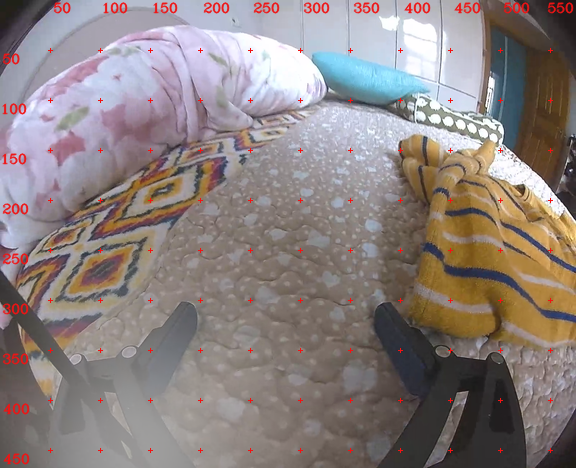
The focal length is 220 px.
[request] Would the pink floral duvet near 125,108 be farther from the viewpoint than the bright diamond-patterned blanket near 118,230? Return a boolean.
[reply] True
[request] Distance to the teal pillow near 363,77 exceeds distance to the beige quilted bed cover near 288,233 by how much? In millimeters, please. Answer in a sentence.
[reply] It's 374 mm deeper.
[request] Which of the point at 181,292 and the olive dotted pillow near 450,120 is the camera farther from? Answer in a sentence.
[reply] It would be the olive dotted pillow near 450,120.
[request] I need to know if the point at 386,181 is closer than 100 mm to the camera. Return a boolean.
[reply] False
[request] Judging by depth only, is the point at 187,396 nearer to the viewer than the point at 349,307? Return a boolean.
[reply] True
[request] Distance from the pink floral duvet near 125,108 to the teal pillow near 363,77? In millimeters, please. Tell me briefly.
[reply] About 662 mm, straight-line.
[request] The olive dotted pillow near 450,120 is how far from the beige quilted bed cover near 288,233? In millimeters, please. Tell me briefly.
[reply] roughly 713 mm
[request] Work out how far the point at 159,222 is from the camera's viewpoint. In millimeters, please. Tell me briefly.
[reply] About 181 mm from the camera.
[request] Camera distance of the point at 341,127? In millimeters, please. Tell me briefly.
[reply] Estimated at 388 mm.
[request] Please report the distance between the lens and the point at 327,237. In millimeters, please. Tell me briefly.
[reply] Somewhere near 152 mm.
